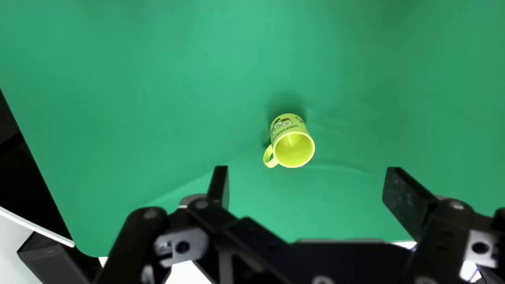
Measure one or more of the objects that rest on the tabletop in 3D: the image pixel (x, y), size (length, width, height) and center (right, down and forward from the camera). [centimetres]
- yellow-green mug: [292, 146], [11.1, 10.3, 9.7], [7.4, -0.4, 63.4] cm

